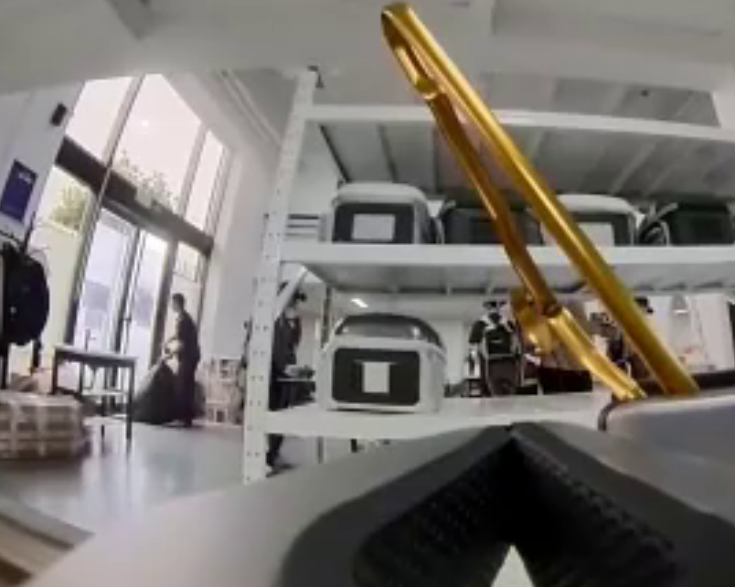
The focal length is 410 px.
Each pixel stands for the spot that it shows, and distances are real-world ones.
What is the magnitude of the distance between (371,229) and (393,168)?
1.413 feet

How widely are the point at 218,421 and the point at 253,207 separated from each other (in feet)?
9.88

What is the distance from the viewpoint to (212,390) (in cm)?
482.9

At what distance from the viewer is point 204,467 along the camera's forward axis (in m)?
2.96

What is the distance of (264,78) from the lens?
4.61 meters

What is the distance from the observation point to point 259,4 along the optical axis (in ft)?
6.27

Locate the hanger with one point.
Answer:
[511, 204]

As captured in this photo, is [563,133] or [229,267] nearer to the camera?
[563,133]

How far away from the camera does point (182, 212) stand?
534.9 cm

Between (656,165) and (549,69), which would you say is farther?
(549,69)

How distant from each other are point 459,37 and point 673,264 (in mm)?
1510

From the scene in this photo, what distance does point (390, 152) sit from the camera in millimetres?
1373

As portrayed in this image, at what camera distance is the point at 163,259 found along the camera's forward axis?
5033 millimetres

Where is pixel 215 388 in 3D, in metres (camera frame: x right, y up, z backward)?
(-1.726, -1.069, -4.832)

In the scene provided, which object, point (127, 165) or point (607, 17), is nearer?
point (607, 17)

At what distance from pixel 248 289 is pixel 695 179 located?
18.118ft

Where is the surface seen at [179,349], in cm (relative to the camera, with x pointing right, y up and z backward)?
(-215.2, -66.1, -487.3)

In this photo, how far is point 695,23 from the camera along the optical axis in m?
1.44
